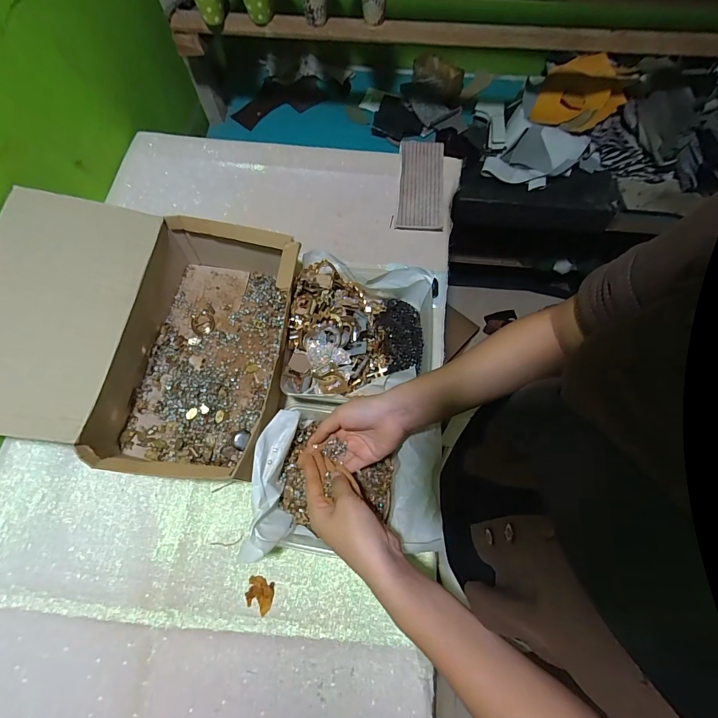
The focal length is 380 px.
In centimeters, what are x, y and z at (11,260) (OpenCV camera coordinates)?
(-43.2, -12.2, 46.9)

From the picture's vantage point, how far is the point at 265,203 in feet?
2.275

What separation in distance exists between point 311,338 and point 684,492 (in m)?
0.392

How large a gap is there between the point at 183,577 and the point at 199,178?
0.632m

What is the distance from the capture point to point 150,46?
0.711m

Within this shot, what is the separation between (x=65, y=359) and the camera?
0.452m

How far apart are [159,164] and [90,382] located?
432 mm

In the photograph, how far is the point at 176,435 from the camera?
1.703 ft

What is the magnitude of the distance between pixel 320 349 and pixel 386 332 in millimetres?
109

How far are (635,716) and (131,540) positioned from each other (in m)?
0.521

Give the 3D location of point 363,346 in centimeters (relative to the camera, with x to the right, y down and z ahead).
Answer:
(0.6, -1.8, 51.6)

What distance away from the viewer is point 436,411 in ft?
1.338

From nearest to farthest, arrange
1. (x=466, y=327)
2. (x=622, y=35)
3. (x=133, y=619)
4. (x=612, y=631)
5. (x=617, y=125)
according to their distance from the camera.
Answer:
(x=612, y=631) → (x=133, y=619) → (x=622, y=35) → (x=617, y=125) → (x=466, y=327)

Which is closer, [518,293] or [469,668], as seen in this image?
[469,668]

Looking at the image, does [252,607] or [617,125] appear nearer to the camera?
[252,607]

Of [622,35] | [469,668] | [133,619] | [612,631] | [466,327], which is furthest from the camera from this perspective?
[466,327]

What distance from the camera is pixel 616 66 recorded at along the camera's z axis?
31.59 inches

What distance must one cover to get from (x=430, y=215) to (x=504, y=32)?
330 mm

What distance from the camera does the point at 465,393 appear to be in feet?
1.324

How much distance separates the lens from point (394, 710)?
0.419m

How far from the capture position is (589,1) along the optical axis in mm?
743

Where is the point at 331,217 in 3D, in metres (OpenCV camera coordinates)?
(-0.048, -0.245, 0.653)

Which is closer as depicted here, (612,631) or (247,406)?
(612,631)
